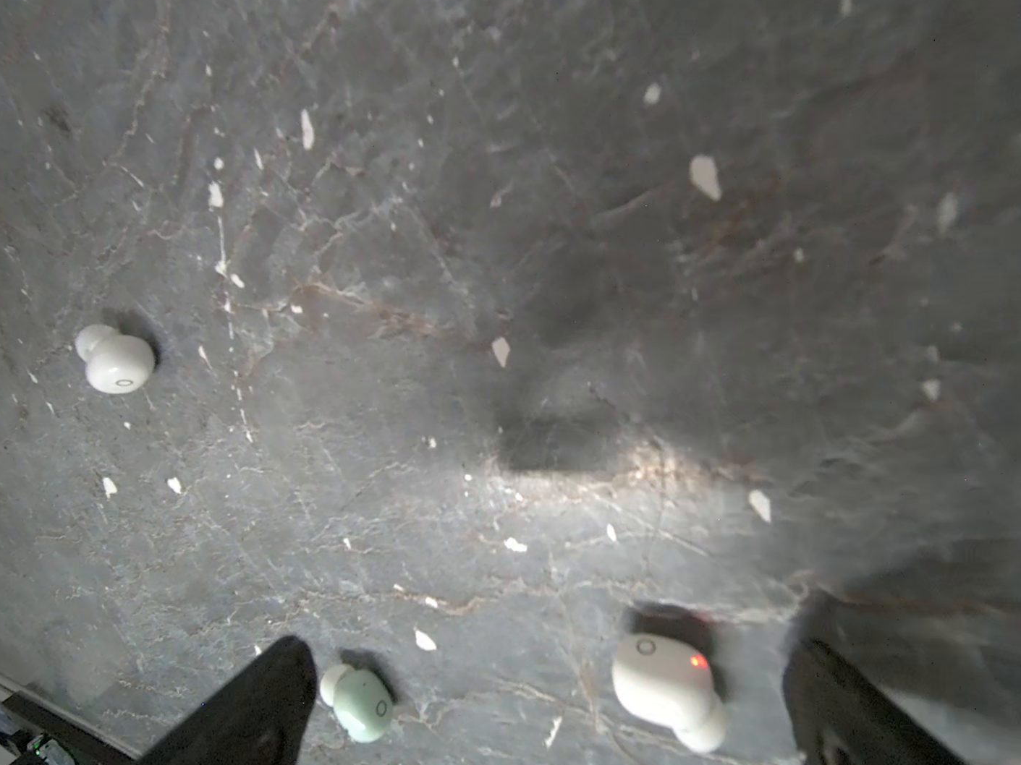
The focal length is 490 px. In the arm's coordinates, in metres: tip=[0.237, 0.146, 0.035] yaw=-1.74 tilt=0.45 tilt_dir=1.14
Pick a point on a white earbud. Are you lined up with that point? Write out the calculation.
White earbud: at (662, 676)
Going straight down, the gripper lands at: (591, 576)
Offset right in the image: about 0.019 m
Offset up in the image: about -0.011 m
Image right, in the arm's axes = (cos(yaw), sin(yaw)) = (cos(-1.74), sin(-1.74)) = (-0.168, -0.986)
Image up, in the arm's axes = (-sin(yaw), cos(yaw)) = (0.986, -0.168)
Move = offset right * image right + offset up * image up = 0.019 * (-0.168, -0.986) + (-0.011) * (0.986, -0.168) = (-0.014, -0.017) m
New position = tip + move = (0.237, 0.146) + (-0.014, -0.017) = (0.223, 0.129) m
Distance to move = sqrt((-0.014)^2 + (-0.017)^2) = 0.022 m
Lined up (within 0.02 m)? 0.022 >= 0.02, so no
